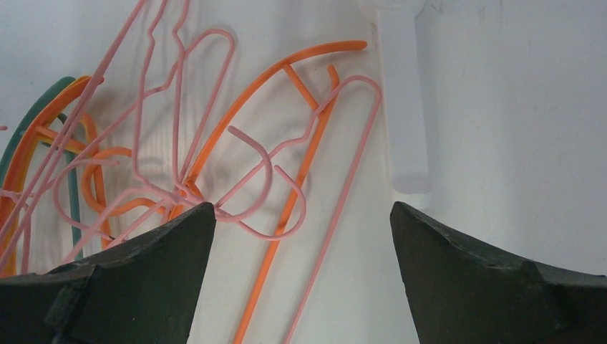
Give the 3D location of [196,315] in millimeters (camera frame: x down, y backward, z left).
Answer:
(123, -262, 94)

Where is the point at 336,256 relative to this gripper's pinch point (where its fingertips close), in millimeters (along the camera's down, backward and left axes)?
(52, -103, -26)

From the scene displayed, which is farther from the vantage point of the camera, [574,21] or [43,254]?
[43,254]

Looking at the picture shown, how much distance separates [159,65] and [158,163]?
96 millimetres

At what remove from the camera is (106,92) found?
0.992 ft

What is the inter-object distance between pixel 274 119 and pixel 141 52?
0.510 ft

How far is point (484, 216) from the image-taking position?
0.241 m

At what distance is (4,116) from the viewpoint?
316 mm

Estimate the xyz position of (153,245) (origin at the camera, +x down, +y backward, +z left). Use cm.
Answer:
(2.2, -9.1, 4.5)

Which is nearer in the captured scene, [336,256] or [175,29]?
[336,256]

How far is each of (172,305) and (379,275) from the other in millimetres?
183

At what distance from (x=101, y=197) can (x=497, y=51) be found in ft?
1.198

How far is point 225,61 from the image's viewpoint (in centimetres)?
28.8

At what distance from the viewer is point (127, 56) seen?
0.305 meters

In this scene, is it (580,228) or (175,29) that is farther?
(175,29)

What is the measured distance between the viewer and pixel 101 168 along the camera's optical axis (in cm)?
27.7

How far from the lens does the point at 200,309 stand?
0.262 meters

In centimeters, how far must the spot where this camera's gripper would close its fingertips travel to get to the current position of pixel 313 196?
11.2

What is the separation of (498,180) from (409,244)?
16.6 centimetres

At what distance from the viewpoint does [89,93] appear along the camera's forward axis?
29.3cm

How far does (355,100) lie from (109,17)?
268 millimetres

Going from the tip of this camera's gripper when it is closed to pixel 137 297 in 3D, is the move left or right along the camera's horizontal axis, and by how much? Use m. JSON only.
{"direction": "left", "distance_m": 0.042}

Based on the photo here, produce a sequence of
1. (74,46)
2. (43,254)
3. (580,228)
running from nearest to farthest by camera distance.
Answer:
(580,228), (43,254), (74,46)

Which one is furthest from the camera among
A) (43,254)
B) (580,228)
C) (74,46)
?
(74,46)

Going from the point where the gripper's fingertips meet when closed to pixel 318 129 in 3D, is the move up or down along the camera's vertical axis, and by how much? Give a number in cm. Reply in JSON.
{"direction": "up", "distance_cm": 5.3}

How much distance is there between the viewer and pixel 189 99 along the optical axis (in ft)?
0.947

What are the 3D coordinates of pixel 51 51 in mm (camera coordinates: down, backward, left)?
(-125, -318, 266)
